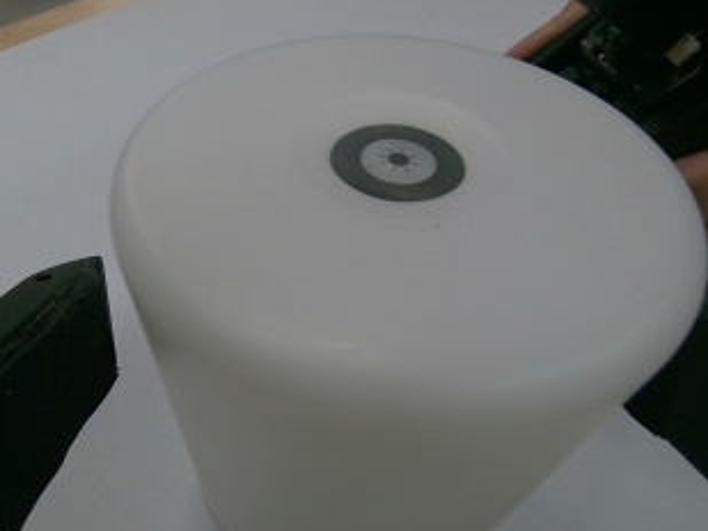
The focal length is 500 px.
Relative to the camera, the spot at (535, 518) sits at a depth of 15.9cm.
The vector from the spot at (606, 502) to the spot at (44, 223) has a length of 25.2cm.
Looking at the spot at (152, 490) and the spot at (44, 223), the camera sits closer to the spot at (152, 490).
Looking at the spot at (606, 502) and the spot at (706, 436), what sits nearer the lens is the spot at (706, 436).
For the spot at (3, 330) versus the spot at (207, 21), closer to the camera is the spot at (3, 330).
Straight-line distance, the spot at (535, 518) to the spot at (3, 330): 15.7cm.
